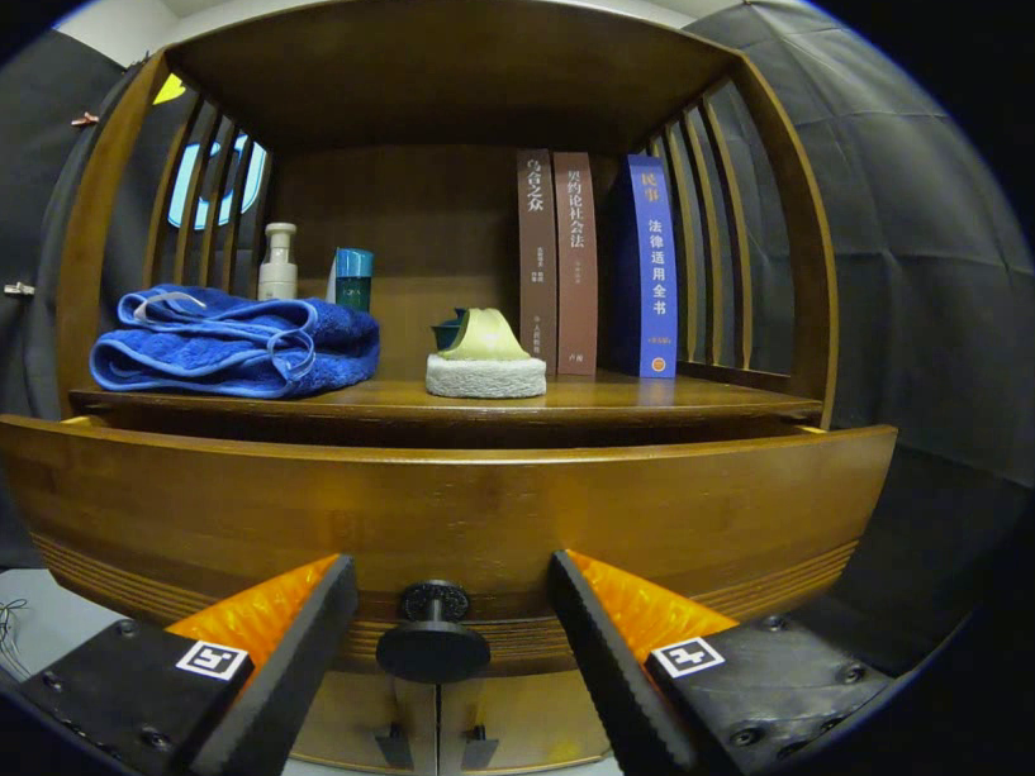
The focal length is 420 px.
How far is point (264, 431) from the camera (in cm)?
20.4
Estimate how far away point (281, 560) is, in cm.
14.2
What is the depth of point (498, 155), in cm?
49.4
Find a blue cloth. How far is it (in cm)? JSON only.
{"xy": [207, 341], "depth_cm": 21.0}
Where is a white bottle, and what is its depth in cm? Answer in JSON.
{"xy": [279, 274], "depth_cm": 39.6}
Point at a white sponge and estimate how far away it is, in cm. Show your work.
Pixel: (482, 379)
Opposite edges: (426, 374), (545, 379)
Span in the image = sqrt((545 - 426)^2 + (379 - 374)^2) = 119 px
Actual span: about 6.8 cm
Depth = focal length * actual span / span in the image = 420 * 6.8 / 119 = 24.0 cm
